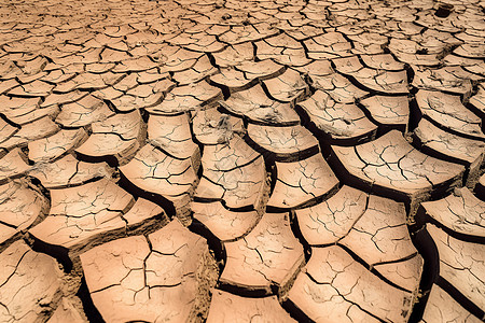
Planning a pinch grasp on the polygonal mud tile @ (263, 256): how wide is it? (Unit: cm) 15.0
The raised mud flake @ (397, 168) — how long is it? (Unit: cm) 28.0
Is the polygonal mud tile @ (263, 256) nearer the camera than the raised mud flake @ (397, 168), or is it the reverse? polygonal mud tile
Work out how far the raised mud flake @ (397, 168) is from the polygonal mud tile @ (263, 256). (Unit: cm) 38.0
